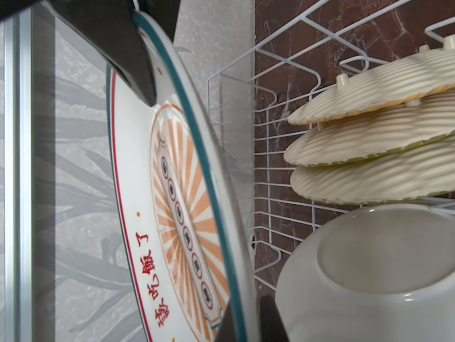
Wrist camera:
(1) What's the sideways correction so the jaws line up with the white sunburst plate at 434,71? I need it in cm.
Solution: Best guess: 10.2 cm right.
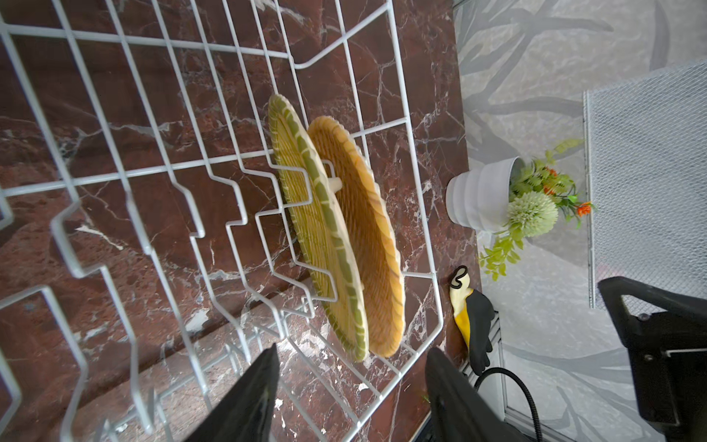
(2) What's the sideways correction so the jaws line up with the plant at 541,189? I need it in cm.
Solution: Best guess: 30.0 cm right.
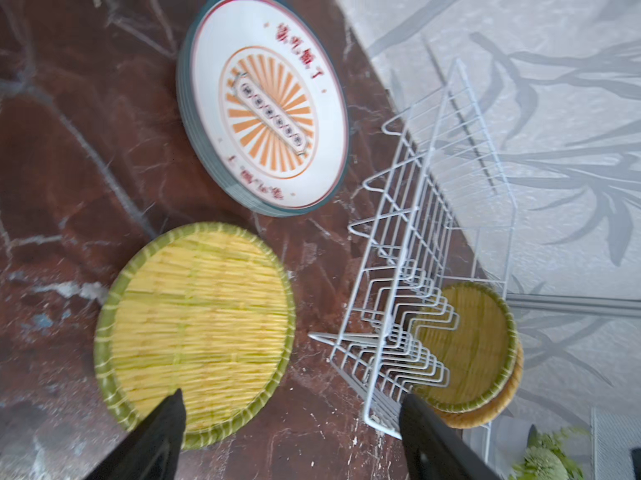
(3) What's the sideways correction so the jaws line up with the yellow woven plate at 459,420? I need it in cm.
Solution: Best guess: 21.9 cm right.
